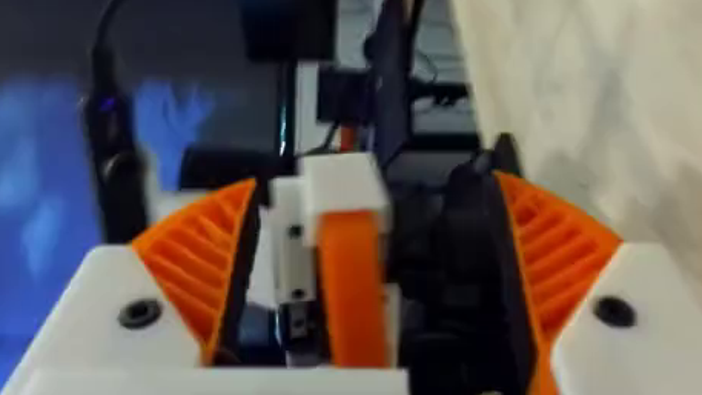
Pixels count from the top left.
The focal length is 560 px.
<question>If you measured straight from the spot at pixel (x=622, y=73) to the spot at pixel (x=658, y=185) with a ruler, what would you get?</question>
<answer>About 7.3 cm</answer>
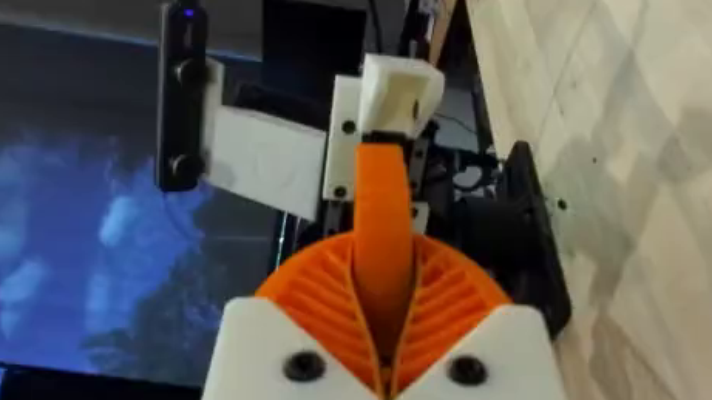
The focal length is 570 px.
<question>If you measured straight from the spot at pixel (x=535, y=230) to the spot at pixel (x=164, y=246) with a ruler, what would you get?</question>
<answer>About 250.5 cm</answer>
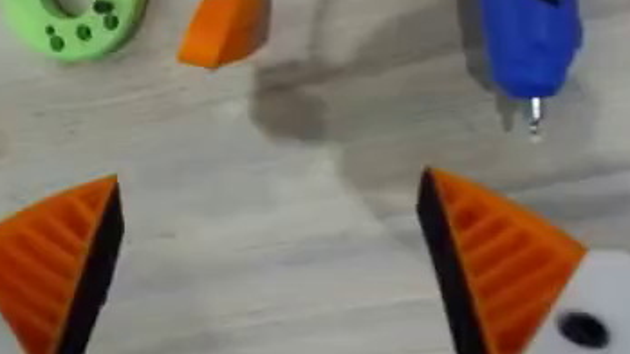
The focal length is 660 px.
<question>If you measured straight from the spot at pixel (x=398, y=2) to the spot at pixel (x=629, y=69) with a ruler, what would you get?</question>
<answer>About 13.2 cm</answer>
